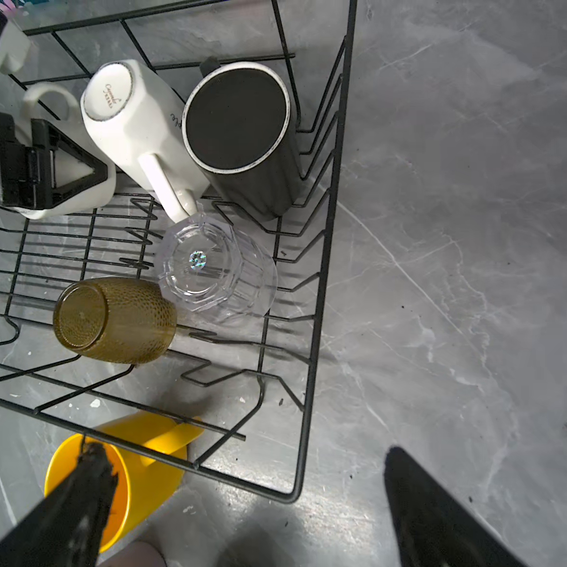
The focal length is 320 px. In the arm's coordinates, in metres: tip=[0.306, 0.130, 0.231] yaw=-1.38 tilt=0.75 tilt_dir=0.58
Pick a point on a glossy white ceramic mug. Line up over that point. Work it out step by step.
Glossy white ceramic mug: pixel (132, 107)
Where the gripper would land: (322, 389)
Offset right in the picture ≈ -0.108 m
Offset up in the picture ≈ 0.195 m
Picture right, in the arm's axes = (cos(yaw), sin(yaw)) = (cos(-1.38), sin(-1.38)) = (0.190, -0.982)
Picture up, in the arm's axes = (-sin(yaw), cos(yaw)) = (0.982, 0.190)
Move = offset right × picture right + offset up × picture up = -0.108 × (0.190, -0.982) + 0.195 × (0.982, 0.190) = (0.171, 0.143) m
Goal = tip + move = (0.306, 0.130) + (0.171, 0.143) = (0.477, 0.273) m
Length of the move = √(0.171² + 0.143²) = 0.223 m
Lined up before the move (within 0.02 m)? 0.223 ≥ 0.02, so no
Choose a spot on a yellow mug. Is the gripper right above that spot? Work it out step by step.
Yellow mug: pixel (148, 480)
Where the gripper would land: (322, 389)
Offset right in the picture ≈ -0.129 m
Offset up in the picture ≈ -0.061 m
Picture right, in the arm's axes = (cos(yaw), sin(yaw)) = (cos(-1.38), sin(-1.38)) = (0.190, -0.982)
Picture up, in the arm's axes = (-sin(yaw), cos(yaw)) = (0.982, 0.190)
Move = offset right × picture right + offset up × picture up = -0.129 × (0.190, -0.982) + (-0.061) × (0.982, 0.190) = (-0.084, 0.115) m
Goal = tip + move = (0.306, 0.130) + (-0.084, 0.115) = (0.222, 0.245) m
Length of the move = √((-0.084)² + 0.115²) = 0.142 m
Lined up (within 0.02 m)? 0.142 ≥ 0.02, so no
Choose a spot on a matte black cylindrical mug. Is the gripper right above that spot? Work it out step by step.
Matte black cylindrical mug: pixel (238, 119)
Where the gripper would land: (322, 389)
Offset right in the picture ≈ -0.034 m
Offset up in the picture ≈ 0.181 m
Picture right, in the arm's axes = (cos(yaw), sin(yaw)) = (cos(-1.38), sin(-1.38)) = (0.190, -0.982)
Picture up, in the arm's axes = (-sin(yaw), cos(yaw)) = (0.982, 0.190)
Move = offset right × picture right + offset up × picture up = -0.034 × (0.190, -0.982) + 0.181 × (0.982, 0.190) = (0.171, 0.068) m
Goal = tip + move = (0.306, 0.130) + (0.171, 0.068) = (0.477, 0.198) m
Length of the move = √(0.171² + 0.068²) = 0.184 m
Lined up (within 0.02 m)? 0.184 ≥ 0.02, so no
